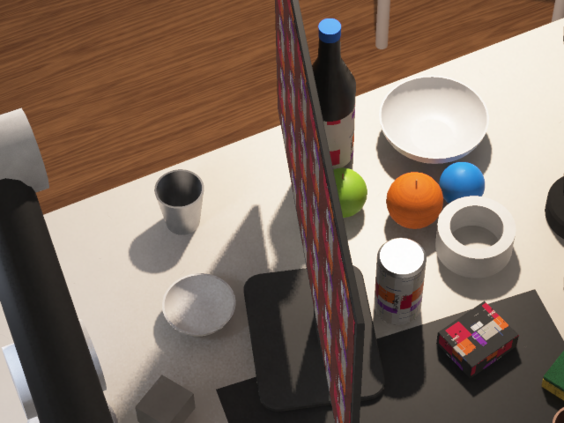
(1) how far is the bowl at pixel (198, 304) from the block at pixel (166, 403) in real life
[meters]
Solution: 0.18
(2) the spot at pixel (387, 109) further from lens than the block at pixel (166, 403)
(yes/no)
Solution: yes
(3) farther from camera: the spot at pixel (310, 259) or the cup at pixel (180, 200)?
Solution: cup at pixel (180, 200)
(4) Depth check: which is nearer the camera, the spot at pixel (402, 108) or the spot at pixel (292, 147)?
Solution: spot at pixel (292, 147)
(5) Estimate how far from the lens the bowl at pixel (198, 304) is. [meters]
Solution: 2.03
